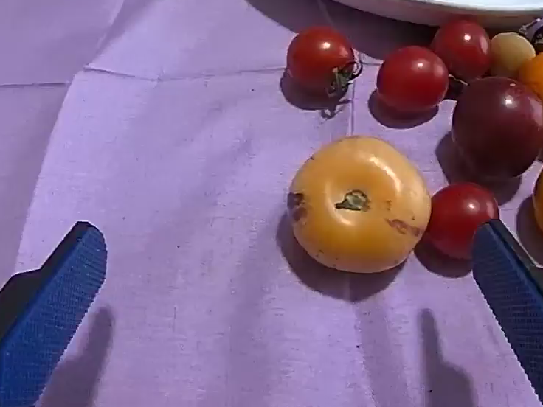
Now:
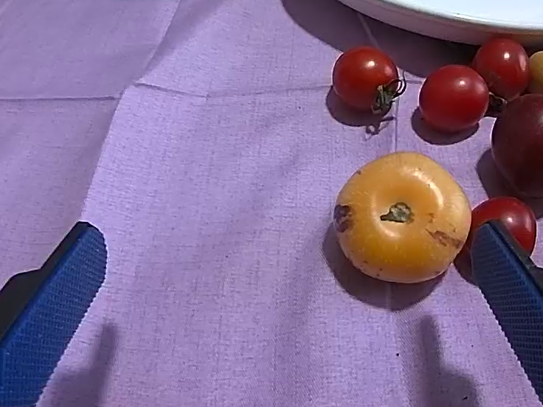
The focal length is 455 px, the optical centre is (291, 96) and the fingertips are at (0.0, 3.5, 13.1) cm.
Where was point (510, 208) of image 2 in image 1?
[472, 194]
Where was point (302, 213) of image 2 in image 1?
[255, 199]
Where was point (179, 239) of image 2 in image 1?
[130, 228]
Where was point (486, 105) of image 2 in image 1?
[446, 87]
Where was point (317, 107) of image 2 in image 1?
[271, 89]
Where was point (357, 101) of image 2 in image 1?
[312, 83]
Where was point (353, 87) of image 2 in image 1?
[308, 69]
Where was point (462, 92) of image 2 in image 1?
[421, 74]
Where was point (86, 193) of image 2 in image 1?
[35, 183]
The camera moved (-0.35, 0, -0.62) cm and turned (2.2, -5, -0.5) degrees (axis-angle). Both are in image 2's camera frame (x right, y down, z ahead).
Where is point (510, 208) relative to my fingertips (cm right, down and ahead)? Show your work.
Same point in image 1: (472, 194)
Lens distortion: too large to triangulate
Estimated depth: about 14.2 cm
Right of the camera: about 7.7 cm
Down from the camera: about 3.9 cm
Offset = (right, down, depth) - fingertips = (7.7, 3.9, 14.2) - (0.0, 3.5, 13.1) = (7.7, 0.4, 1.1) cm
Between the fingers? no
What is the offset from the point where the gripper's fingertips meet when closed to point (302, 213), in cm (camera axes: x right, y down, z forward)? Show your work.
Same point in image 1: (255, 199)
Lens distortion: small
Corrected for the turn = (255, 199) rotated by (-2.2, 5, 0.5) degrees = (294, 217)
Disparity in x = 294 - 302 = -8 px, too small to triangulate
Estimated depth: about 17.3 cm
Right of the camera = (x - centre x) * depth / focal length = (302 - 291) * 17.3 / 455 = 0.4 cm
Down from the camera = (y - centre y) * depth / focal length = (213 - 96) * 17.3 / 455 = 4.4 cm
Offset = (right, down, depth) - fingertips = (0.4, 4.4, 17.3) - (0.0, 3.5, 13.1) = (0.4, 0.9, 4.2) cm
Between the fingers? no
